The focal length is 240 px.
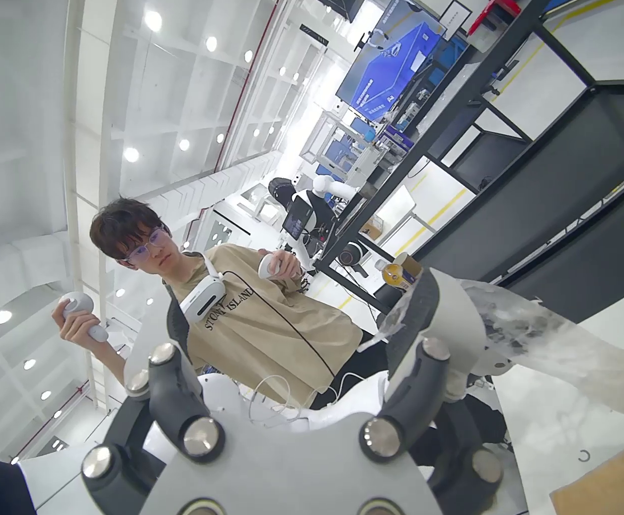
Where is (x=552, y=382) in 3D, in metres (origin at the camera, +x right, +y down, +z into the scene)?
(0.445, 0.232, 0.425)

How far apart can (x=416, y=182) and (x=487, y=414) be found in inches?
97.00

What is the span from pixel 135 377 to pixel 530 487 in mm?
588

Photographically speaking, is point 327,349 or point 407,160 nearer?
point 407,160

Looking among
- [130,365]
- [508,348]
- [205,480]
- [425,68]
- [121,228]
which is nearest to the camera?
[205,480]

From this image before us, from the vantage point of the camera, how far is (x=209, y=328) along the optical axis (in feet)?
2.243

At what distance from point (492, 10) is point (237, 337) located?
912mm

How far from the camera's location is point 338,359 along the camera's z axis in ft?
2.196

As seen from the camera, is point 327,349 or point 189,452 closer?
point 189,452

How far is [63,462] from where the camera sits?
0.238 m

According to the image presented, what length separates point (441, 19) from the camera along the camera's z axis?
1971 millimetres

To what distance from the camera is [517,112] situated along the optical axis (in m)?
1.904

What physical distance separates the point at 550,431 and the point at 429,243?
1.919 feet

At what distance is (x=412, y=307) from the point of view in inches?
3.84

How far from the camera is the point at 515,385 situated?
476mm

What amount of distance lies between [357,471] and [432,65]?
2923 millimetres

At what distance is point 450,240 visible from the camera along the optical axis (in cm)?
79.0

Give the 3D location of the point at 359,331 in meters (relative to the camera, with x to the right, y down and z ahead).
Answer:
(0.139, 0.219, 0.714)

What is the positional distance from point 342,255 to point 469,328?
1240mm

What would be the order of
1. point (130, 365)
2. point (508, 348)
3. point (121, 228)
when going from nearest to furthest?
1. point (130, 365)
2. point (508, 348)
3. point (121, 228)

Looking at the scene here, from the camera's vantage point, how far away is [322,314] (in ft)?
2.369

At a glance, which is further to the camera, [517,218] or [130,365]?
[517,218]

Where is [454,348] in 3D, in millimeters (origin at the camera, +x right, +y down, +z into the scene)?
(47, 30, 80)
